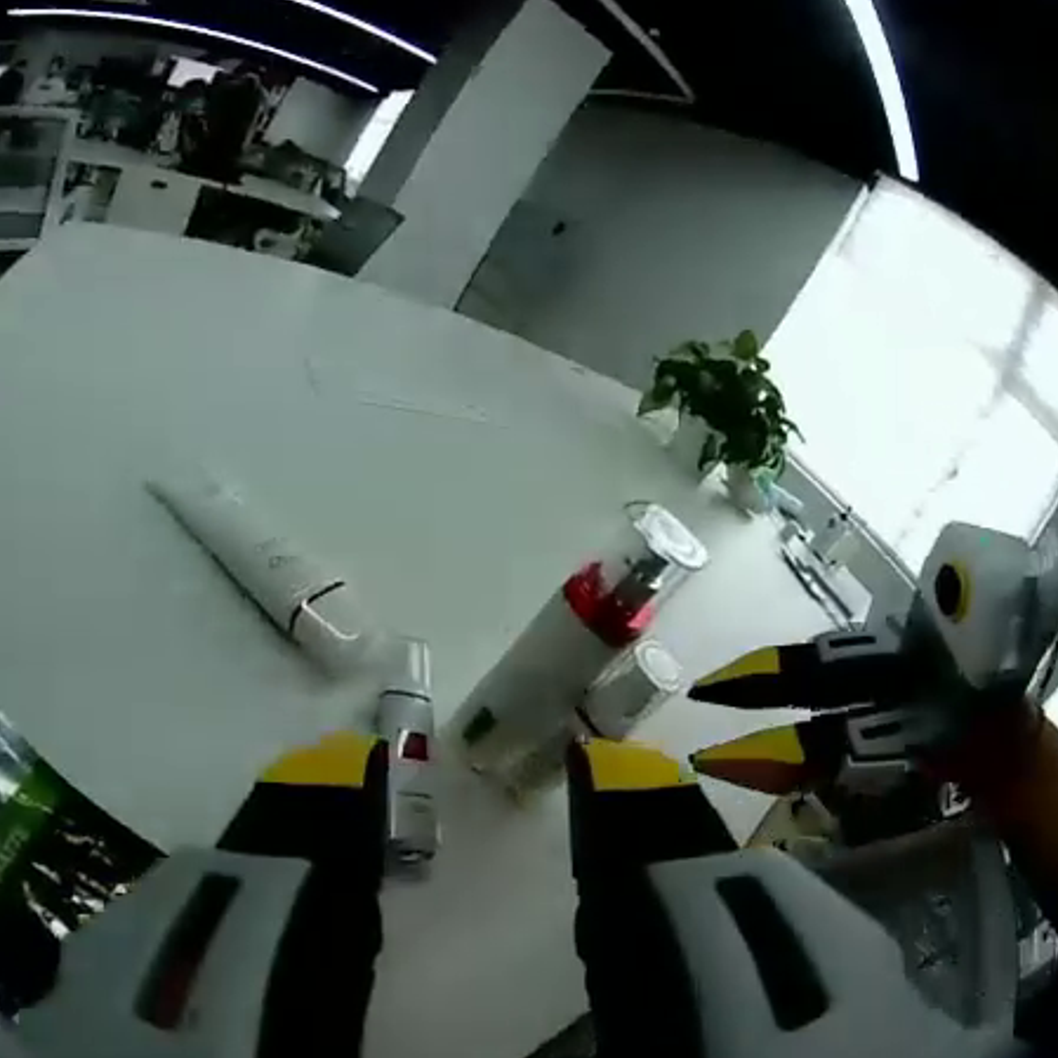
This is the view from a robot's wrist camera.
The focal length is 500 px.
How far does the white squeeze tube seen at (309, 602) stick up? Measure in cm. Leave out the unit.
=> 3.0
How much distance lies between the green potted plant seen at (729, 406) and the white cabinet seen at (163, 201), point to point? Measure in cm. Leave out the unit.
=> 227.5
